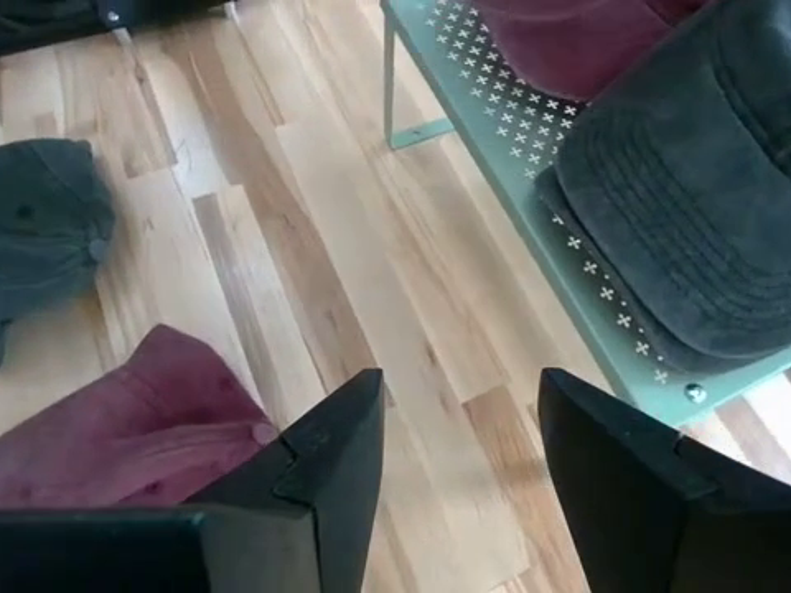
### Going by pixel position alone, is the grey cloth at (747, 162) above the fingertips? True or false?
true

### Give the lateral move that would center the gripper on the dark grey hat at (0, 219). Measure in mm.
324 millimetres left

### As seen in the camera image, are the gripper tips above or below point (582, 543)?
above

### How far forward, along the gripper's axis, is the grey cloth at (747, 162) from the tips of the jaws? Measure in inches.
4.9 inches

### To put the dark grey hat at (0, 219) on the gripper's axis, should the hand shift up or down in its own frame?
down

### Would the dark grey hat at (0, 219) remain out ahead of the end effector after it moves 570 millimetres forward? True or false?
false

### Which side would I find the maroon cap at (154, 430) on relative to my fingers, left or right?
left

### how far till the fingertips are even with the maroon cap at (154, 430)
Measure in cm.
19.8 centimetres

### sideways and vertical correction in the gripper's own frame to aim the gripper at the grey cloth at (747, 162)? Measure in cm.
12.2 centimetres right and 3.1 centimetres up

